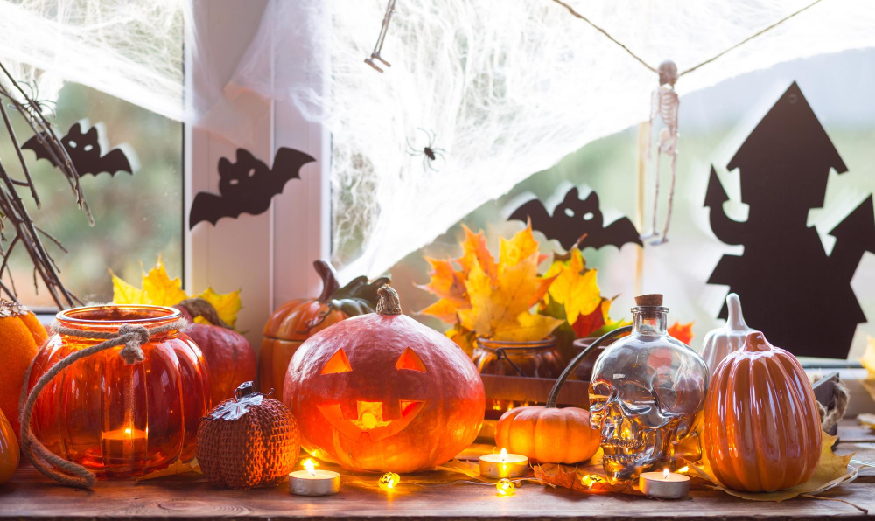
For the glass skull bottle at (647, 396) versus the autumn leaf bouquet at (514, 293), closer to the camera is the glass skull bottle.
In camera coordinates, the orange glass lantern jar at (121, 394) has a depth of 862 mm.
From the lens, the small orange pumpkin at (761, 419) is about 814 mm away.
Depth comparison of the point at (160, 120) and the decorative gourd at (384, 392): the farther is the point at (160, 120).
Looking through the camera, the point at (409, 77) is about 1121 mm away.
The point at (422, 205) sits 1132 mm from the camera.
